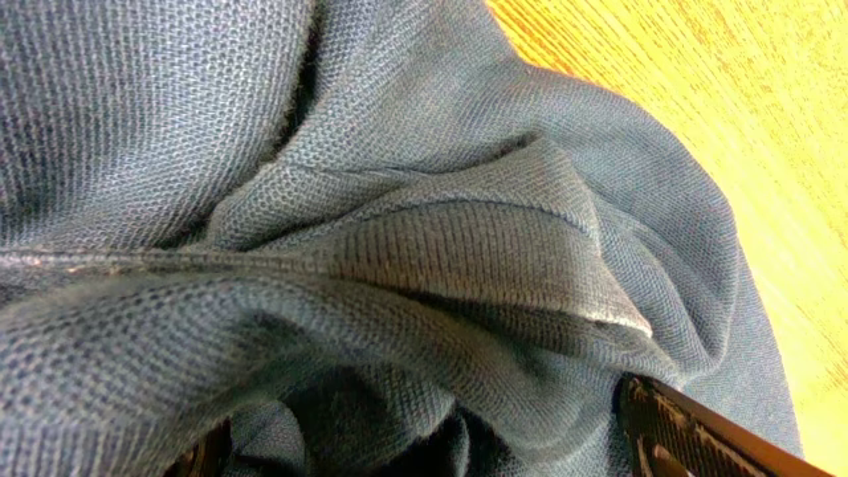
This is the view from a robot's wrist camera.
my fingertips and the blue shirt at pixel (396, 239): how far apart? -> approximately 1.5 inches
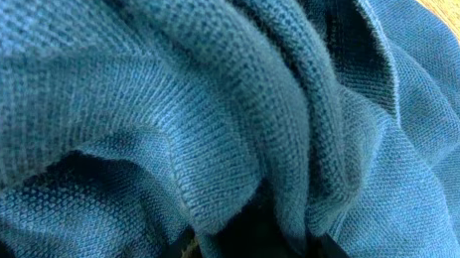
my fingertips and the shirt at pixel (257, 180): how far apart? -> approximately 0.9 inches
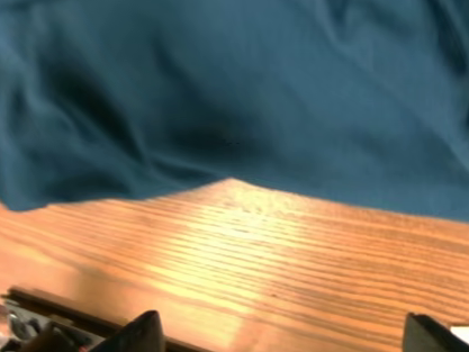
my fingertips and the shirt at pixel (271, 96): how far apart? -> approximately 7.4 inches
